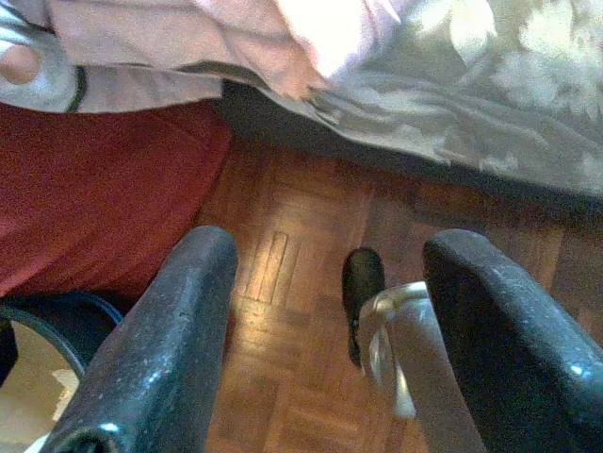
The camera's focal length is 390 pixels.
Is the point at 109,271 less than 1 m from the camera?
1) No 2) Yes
2
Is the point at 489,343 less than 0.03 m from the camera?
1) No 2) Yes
1
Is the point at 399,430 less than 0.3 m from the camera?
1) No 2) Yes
1
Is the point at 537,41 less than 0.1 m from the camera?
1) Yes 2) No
2
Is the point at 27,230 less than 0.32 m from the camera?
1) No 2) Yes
1
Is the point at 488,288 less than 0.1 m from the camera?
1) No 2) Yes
2
